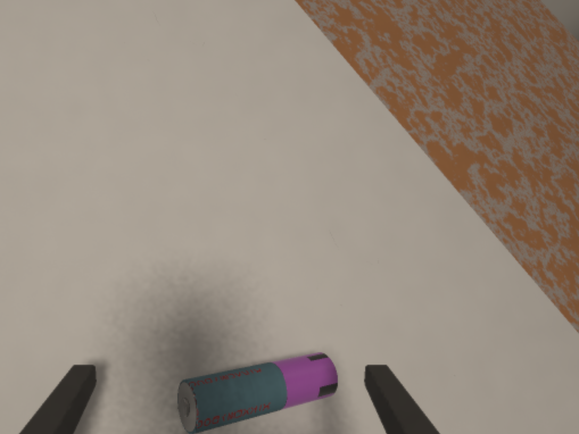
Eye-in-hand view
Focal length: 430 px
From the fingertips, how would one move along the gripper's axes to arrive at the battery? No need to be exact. 1 centimetre right, then 2 centimetres down, then 2 centimetres forward.
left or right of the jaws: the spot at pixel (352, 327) Right.
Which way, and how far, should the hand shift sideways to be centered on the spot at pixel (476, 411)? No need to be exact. 13 centimetres right.
